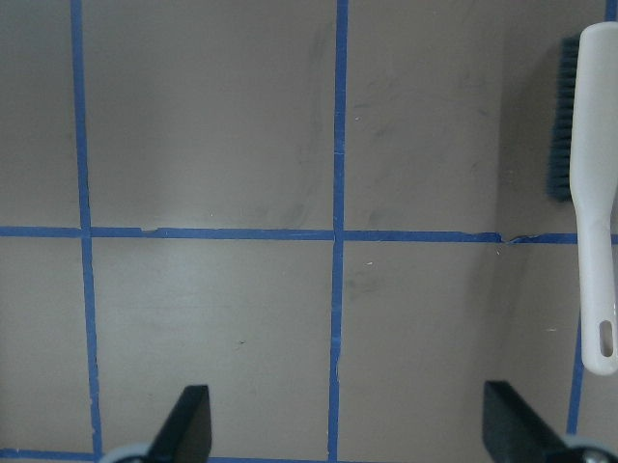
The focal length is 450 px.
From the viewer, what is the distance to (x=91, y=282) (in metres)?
0.44

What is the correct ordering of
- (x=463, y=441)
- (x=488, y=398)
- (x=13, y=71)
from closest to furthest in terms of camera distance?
(x=488, y=398) → (x=13, y=71) → (x=463, y=441)

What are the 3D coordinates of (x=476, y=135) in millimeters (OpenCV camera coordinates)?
(149, -86, 411)

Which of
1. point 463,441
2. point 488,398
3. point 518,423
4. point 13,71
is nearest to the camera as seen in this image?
point 518,423

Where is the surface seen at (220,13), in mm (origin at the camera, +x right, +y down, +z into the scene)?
(-85, -194, 403)

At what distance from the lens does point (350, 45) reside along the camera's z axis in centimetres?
40.3

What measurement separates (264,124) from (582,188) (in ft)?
0.91

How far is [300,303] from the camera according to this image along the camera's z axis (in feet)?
1.44

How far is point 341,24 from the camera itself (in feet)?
1.31

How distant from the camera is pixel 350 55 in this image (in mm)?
405

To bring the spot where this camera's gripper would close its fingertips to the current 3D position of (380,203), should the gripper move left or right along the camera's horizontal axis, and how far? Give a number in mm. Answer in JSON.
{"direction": "right", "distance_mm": 52}

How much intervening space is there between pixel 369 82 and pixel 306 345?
0.26m

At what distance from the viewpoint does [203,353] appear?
0.45 meters

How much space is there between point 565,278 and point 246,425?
0.35 m

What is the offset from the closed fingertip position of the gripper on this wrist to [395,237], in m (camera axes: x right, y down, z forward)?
(0.066, -0.051, 0.267)

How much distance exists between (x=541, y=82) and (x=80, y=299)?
19.11 inches

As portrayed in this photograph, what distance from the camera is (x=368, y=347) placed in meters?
0.44

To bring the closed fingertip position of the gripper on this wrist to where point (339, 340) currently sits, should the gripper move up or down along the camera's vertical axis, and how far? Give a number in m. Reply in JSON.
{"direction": "down", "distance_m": 0.052}

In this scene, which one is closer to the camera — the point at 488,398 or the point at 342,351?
the point at 488,398

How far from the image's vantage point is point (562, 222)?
419 millimetres

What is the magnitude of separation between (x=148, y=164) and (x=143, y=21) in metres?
0.13

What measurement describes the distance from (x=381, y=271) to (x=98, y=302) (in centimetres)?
28.4

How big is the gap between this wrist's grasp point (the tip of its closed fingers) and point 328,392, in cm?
30.9

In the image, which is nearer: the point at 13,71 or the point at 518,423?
the point at 518,423

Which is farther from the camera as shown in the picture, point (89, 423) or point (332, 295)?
point (89, 423)

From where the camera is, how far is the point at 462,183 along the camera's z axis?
418 millimetres

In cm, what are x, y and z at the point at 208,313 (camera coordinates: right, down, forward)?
(-10.6, 8.4, 44.3)
